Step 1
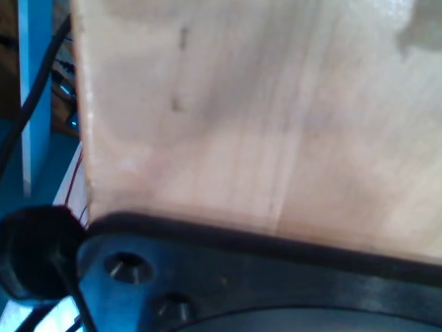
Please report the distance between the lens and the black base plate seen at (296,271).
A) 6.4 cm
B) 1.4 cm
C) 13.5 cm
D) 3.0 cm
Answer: C
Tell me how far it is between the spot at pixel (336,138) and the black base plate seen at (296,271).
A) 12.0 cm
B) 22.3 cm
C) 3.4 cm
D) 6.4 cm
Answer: C
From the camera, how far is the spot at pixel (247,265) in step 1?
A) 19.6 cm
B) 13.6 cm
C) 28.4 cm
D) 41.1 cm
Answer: B
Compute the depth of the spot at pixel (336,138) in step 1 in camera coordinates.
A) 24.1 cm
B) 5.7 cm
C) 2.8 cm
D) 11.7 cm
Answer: D
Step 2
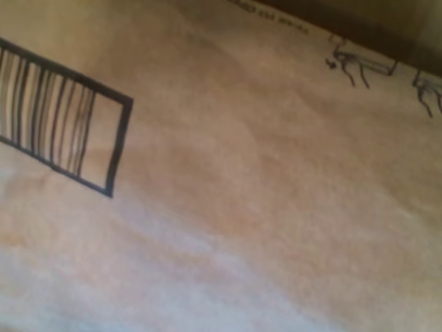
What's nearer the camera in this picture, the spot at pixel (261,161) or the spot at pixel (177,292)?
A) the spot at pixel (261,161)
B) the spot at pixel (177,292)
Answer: A
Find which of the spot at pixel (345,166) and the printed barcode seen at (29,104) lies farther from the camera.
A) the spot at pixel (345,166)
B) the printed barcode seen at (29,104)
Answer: B
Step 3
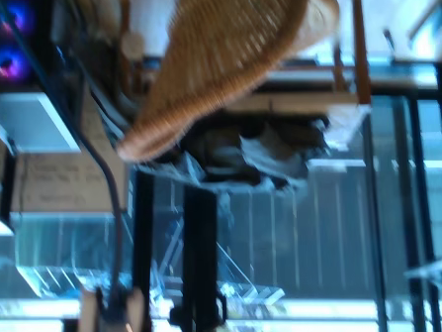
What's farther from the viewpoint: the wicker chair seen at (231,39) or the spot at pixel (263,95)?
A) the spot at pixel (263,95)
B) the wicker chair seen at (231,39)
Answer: A
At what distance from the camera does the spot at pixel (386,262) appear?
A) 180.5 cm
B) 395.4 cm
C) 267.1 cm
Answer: C
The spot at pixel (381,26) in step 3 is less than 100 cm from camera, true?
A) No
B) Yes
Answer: A
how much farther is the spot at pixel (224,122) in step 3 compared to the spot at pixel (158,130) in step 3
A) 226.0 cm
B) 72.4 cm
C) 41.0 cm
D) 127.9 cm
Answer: B
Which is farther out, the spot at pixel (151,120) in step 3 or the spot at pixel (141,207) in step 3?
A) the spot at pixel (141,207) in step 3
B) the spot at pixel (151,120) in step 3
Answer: A
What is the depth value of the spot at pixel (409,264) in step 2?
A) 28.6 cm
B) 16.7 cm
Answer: B
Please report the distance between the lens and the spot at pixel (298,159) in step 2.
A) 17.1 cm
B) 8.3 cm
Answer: A
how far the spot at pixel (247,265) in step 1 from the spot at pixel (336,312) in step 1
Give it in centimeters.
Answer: 2.2 cm.
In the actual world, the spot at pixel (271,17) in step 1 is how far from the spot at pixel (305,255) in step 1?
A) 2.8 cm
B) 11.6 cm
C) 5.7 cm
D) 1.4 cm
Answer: C
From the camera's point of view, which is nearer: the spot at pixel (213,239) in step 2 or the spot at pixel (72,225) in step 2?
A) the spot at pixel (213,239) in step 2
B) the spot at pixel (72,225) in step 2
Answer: A
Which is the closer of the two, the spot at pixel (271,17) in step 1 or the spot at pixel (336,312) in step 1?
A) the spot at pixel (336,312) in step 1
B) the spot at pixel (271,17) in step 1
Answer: B
